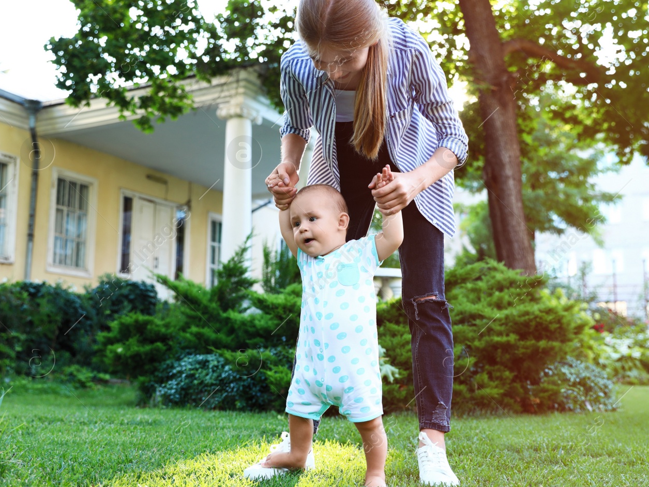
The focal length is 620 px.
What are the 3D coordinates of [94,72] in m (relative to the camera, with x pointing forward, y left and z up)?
(6.39, 2.31, 1.72)

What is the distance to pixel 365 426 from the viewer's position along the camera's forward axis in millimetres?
1821

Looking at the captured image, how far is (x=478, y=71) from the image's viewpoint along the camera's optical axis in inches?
233

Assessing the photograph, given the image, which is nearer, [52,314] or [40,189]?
[52,314]

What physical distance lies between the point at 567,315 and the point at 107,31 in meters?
5.02

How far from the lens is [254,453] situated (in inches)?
93.9

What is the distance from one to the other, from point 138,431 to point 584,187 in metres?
12.6

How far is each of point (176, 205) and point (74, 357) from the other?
5472mm

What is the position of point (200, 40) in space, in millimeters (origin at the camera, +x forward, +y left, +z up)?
(6794, 1326, 2179)

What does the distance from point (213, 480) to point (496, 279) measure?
3.35 metres

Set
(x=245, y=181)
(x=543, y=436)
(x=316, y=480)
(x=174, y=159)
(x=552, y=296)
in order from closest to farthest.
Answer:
1. (x=316, y=480)
2. (x=543, y=436)
3. (x=552, y=296)
4. (x=245, y=181)
5. (x=174, y=159)

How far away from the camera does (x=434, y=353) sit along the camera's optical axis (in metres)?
2.09

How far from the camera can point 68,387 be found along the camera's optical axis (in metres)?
6.21

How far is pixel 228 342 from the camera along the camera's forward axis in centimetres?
466

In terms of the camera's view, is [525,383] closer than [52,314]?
Yes

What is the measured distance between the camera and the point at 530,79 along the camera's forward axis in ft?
22.7

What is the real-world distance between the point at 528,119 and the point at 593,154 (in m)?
7.22

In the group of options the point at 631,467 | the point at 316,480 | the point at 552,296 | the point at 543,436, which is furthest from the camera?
the point at 552,296

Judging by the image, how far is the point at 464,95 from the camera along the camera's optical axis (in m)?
6.14

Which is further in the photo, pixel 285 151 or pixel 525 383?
pixel 525 383

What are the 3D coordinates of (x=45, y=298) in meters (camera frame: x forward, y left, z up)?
(7.16, 3.16, -0.63)

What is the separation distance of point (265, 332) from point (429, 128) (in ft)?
8.45

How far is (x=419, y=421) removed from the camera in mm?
2038
